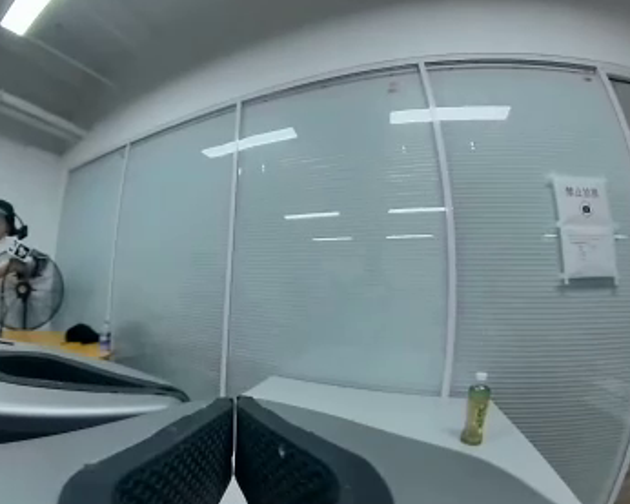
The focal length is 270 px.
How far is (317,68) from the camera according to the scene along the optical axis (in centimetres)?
154.2

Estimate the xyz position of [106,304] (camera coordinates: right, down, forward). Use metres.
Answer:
(-1.531, 0.397, 1.632)

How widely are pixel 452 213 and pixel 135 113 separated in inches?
96.00

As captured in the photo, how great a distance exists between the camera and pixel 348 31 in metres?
1.54

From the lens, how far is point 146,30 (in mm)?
1915

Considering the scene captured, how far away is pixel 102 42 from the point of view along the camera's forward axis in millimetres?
1826

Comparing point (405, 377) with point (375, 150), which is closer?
point (405, 377)

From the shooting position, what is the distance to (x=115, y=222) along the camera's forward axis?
1741 millimetres

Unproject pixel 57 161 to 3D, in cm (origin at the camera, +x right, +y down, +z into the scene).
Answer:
(-266.8, -107.0, 203.8)

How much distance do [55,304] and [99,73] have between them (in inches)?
95.72

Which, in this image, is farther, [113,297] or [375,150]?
[113,297]

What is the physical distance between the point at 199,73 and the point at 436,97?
1.63m

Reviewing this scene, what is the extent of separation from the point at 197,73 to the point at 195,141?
2.130ft

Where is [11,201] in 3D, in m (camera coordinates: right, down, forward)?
(-2.772, -0.559, 1.557)

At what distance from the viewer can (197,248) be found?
1519 millimetres

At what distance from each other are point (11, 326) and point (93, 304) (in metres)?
0.90

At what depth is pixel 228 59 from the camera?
173.5 centimetres

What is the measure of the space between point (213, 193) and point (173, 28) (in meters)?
1.96

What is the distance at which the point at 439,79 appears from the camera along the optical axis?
1.38 m

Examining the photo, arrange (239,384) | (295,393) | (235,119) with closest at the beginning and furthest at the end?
(295,393) → (239,384) → (235,119)

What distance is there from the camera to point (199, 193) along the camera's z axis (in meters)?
1.58

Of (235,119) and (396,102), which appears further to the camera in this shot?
(235,119)

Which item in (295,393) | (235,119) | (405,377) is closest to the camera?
(295,393)
